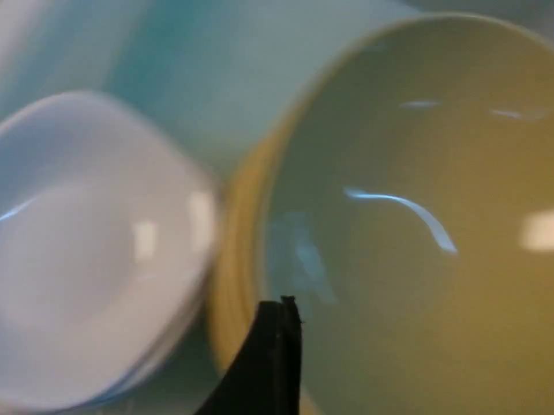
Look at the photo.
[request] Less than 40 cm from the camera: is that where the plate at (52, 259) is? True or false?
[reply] True
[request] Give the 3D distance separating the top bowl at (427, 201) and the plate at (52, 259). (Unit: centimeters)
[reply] 21.7 cm
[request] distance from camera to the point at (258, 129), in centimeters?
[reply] Close to 41.0 cm.
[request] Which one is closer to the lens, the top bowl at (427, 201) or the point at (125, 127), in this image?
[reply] The point at (125, 127) is in front.
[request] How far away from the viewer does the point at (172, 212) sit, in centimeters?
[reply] Roughly 27.6 cm.
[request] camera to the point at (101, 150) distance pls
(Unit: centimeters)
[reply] Close to 26.1 cm.
